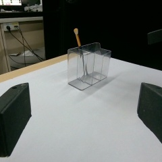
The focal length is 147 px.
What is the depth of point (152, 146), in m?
0.247
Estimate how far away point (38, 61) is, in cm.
182.0
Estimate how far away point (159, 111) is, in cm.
8.0
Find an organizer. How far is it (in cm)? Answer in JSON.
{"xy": [88, 65], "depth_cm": 37.8}
